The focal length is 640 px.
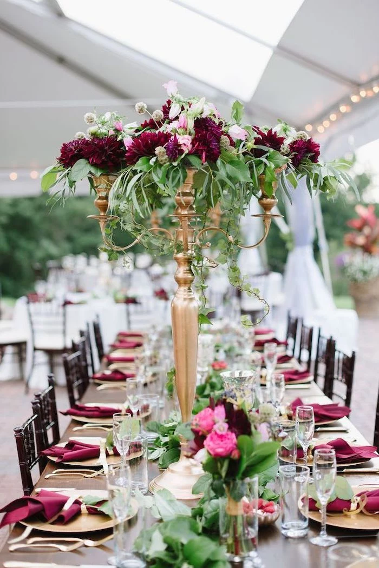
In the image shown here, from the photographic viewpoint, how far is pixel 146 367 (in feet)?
10.3

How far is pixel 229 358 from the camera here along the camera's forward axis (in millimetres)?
3713

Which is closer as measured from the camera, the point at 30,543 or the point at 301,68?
the point at 30,543

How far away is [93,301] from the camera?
700 cm

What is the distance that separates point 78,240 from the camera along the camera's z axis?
57.6 feet

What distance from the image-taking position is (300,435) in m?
1.91

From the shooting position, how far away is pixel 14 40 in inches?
303

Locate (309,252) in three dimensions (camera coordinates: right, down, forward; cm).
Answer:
(150, -40, 797)

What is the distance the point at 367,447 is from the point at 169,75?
5816 millimetres

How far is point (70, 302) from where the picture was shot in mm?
6406

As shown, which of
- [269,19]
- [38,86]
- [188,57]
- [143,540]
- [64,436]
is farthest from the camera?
[38,86]

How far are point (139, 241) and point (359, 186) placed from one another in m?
17.5

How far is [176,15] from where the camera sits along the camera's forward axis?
5594mm

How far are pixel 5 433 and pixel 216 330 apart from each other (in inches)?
72.1

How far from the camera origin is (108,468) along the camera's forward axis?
1.96 meters

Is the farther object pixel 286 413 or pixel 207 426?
pixel 286 413

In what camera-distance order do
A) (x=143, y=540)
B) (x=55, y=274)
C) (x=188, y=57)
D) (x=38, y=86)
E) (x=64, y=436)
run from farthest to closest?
(x=55, y=274) → (x=38, y=86) → (x=188, y=57) → (x=64, y=436) → (x=143, y=540)

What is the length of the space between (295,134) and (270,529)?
3.58 ft

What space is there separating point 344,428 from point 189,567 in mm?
1290

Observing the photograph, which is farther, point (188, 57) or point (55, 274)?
point (55, 274)

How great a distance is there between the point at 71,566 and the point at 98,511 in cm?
25

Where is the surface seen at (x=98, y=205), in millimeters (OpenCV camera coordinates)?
(-274, -238, 1926)

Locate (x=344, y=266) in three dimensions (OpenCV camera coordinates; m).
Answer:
(3.34, -0.37, 13.77)
